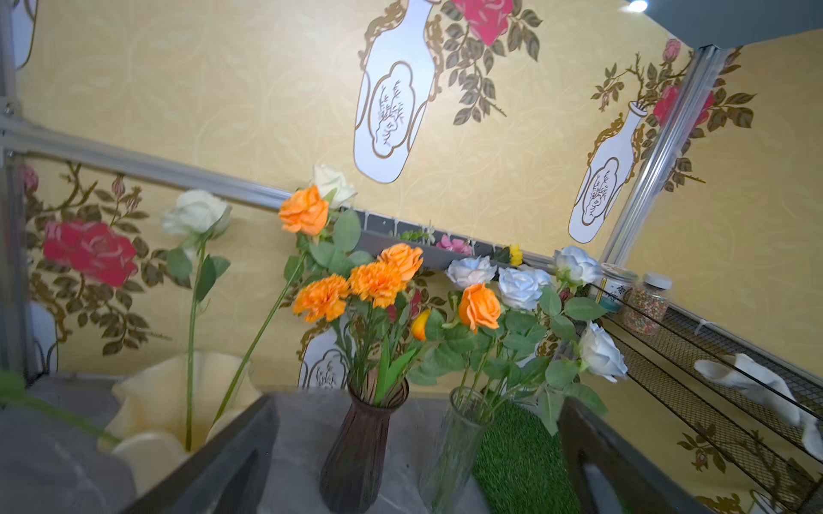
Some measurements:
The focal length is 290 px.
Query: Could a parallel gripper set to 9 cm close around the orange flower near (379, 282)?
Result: Yes
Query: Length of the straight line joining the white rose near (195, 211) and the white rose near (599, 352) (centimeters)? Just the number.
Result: 58.0
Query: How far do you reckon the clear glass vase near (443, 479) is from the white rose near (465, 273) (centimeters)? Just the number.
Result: 34.2
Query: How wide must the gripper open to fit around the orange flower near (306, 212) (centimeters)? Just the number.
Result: 6.3
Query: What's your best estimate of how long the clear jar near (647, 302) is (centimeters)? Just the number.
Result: 12.0
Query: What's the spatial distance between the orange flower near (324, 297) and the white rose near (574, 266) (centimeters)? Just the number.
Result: 40.0
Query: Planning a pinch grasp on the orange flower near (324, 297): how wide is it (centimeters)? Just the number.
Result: 7.1
